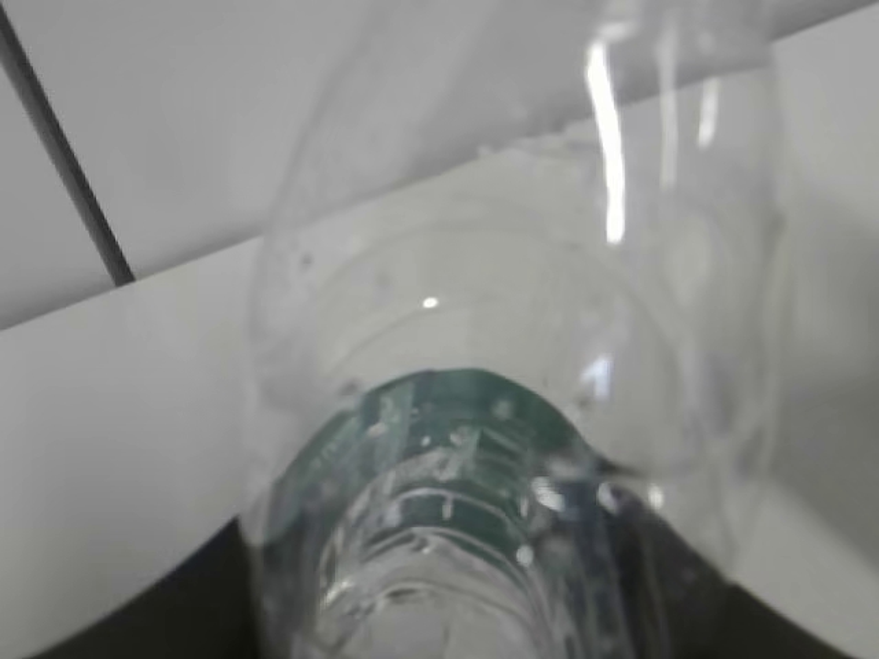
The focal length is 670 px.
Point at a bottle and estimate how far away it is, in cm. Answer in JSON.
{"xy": [519, 284], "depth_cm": 31.1}
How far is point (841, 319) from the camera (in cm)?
30.9
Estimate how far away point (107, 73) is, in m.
0.246
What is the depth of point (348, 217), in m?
0.336
